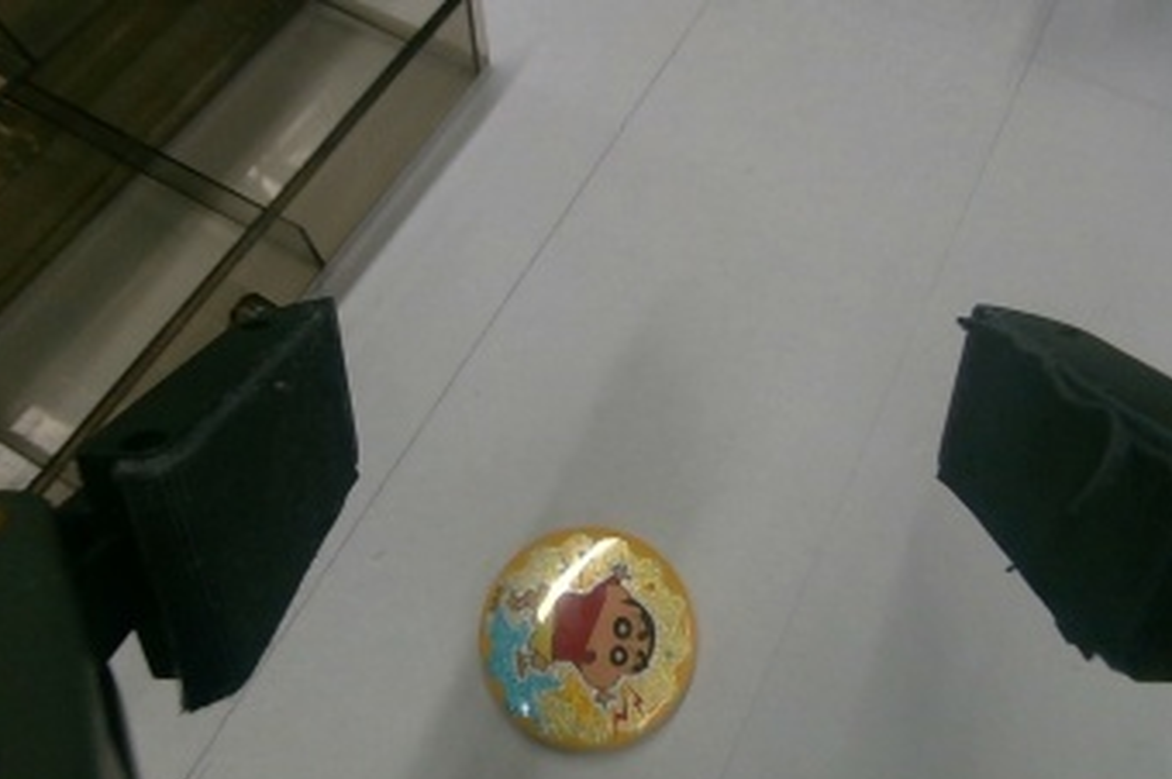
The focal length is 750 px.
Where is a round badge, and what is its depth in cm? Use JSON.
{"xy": [587, 632], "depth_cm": 15.0}
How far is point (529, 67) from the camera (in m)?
0.213
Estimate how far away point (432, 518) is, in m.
0.165
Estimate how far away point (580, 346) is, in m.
0.181
